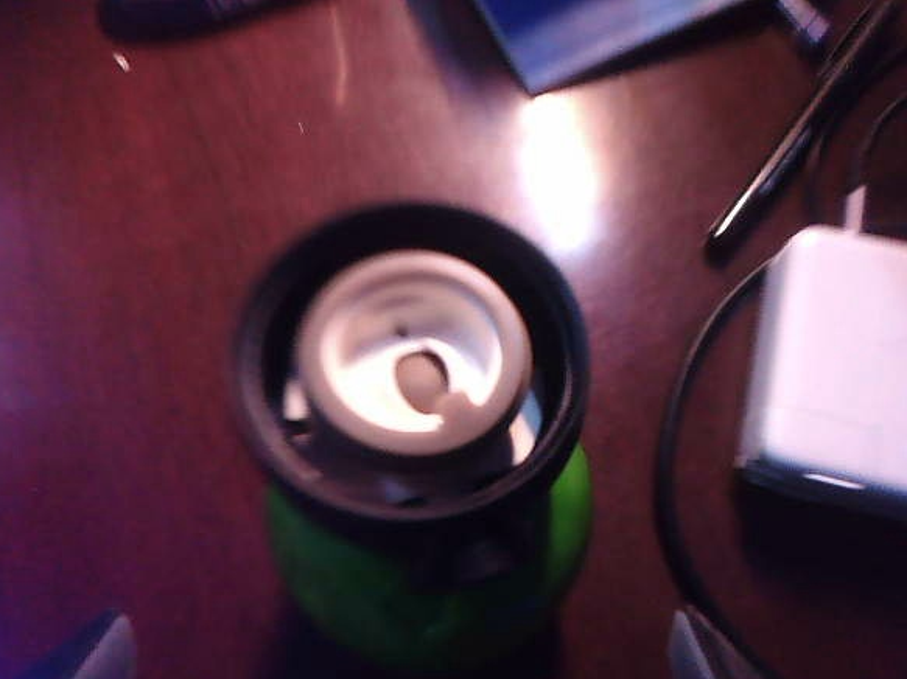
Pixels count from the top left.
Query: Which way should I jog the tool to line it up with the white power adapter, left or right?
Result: right
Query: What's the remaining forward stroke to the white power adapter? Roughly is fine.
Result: 0.11 m
